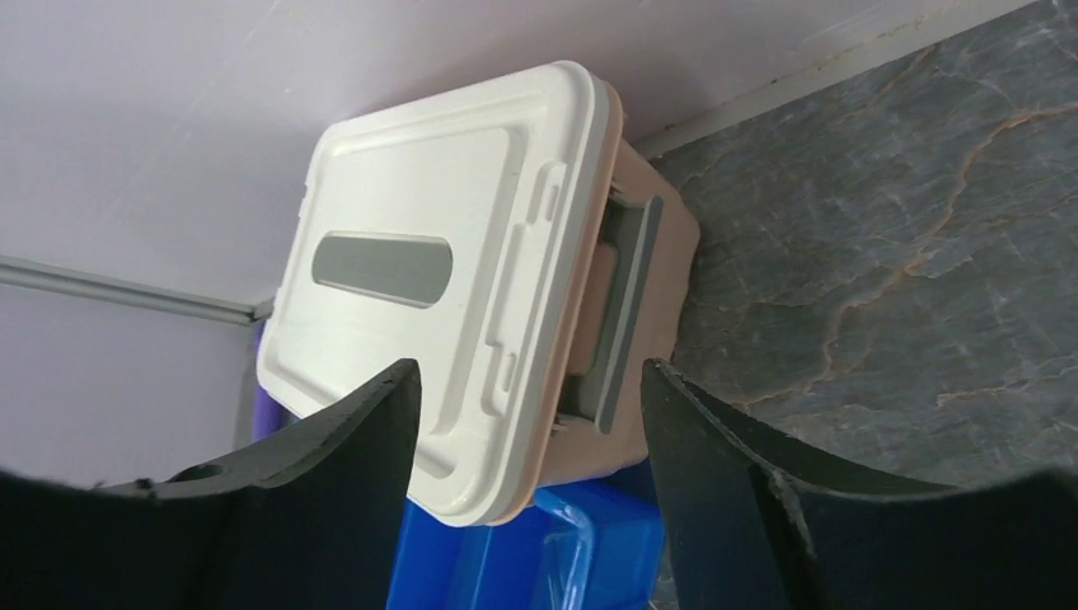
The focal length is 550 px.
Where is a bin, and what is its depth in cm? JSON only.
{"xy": [445, 254], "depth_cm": 27.8}
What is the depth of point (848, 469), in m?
0.075
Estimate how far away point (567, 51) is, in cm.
34.9
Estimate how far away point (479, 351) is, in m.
0.243
